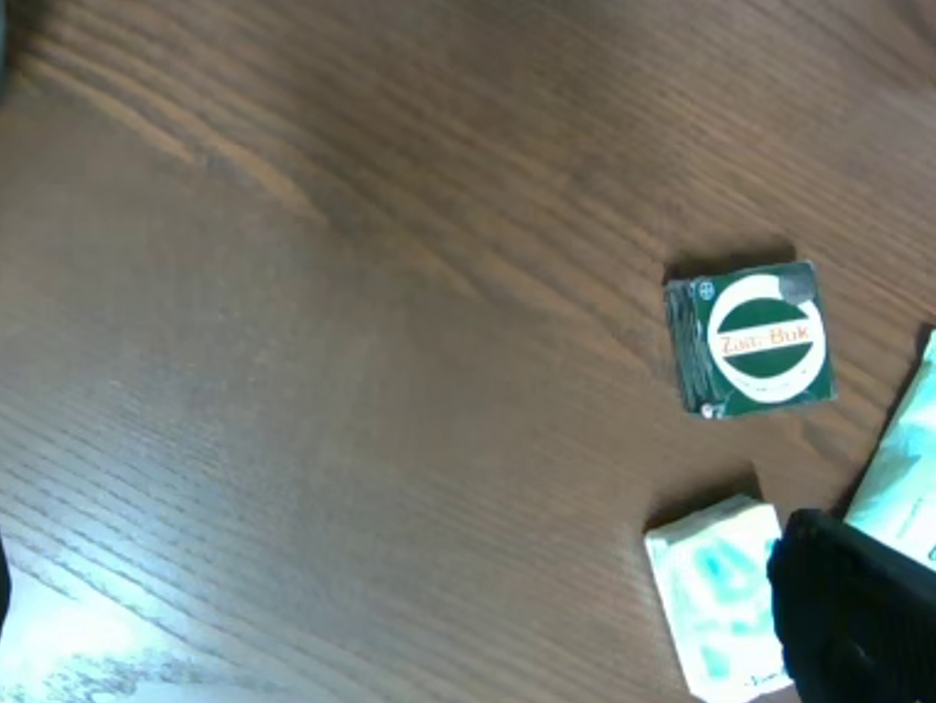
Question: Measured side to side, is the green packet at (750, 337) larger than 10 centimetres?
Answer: Nope

